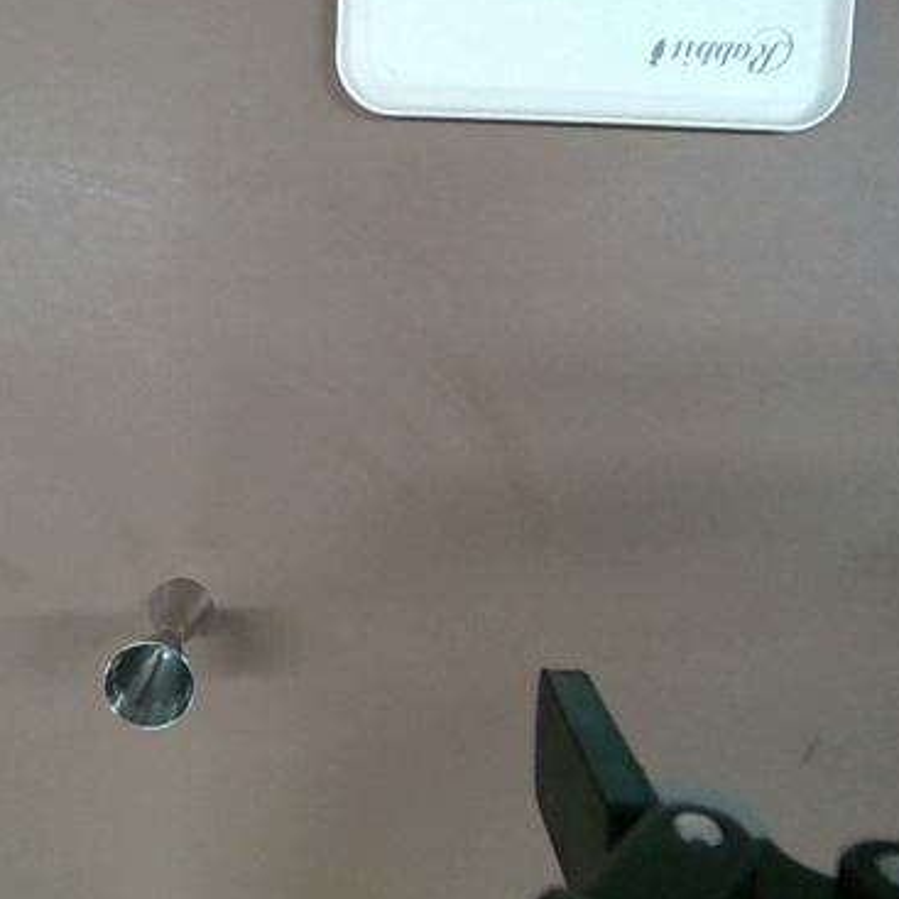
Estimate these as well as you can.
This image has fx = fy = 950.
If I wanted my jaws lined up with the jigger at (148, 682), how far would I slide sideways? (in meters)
0.078 m to the left
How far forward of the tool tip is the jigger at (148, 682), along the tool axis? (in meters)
0.320 m
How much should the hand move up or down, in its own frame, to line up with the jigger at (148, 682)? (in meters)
0.130 m down
